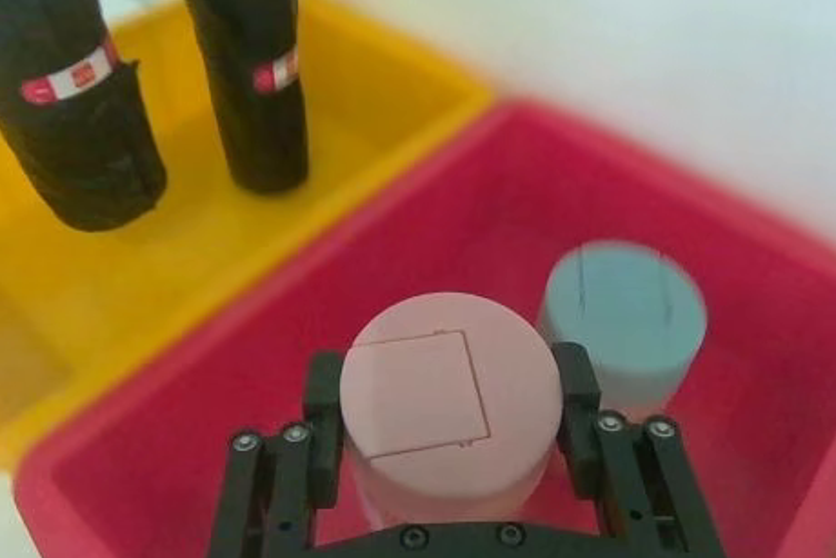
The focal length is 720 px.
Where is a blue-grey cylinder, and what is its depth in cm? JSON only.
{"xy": [622, 309], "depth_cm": 21.6}
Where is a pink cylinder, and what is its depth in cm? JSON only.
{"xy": [442, 389], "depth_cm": 14.6}
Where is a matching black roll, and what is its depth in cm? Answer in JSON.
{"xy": [222, 19], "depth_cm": 28.4}
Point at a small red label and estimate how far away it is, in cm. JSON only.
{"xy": [80, 79], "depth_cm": 23.0}
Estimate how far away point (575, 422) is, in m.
0.143
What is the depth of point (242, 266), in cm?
24.4
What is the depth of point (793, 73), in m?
0.251
